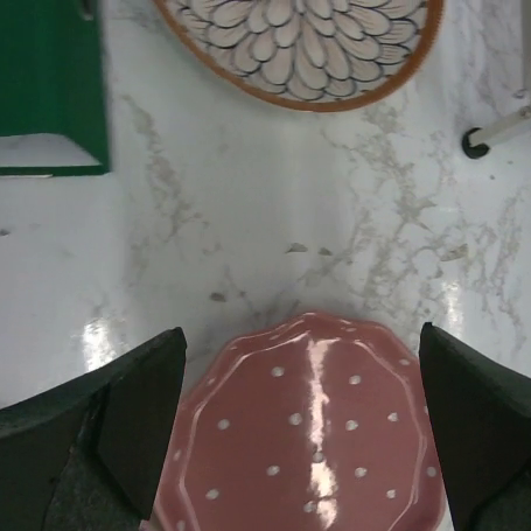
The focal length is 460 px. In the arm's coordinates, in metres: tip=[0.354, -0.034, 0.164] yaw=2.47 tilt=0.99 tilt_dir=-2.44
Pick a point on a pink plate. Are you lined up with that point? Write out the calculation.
Pink plate: pixel (302, 454)
Spot straight below the gripper: (235, 329)
Gap right in the picture ≈ 0.045 m
Gap up in the picture ≈ -0.082 m
Picture right, in the arm's axes = (cos(yaw), sin(yaw)) = (cos(2.47), sin(2.47)) = (-0.783, 0.622)
Picture up, in the arm's axes = (-sin(yaw), cos(yaw)) = (-0.622, -0.783)
Move = gap right * picture right + gap up * picture up = 0.045 * (-0.783, 0.622) + (-0.082) * (-0.622, -0.783) = (0.016, 0.092) m
Goal = tip + move = (0.354, -0.034) + (0.016, 0.092) = (0.370, 0.058) m
Distance to move = sqrt(0.016^2 + 0.092^2) = 0.093 m
Lined up (within 0.02 m)? 0.093 >= 0.02, so no
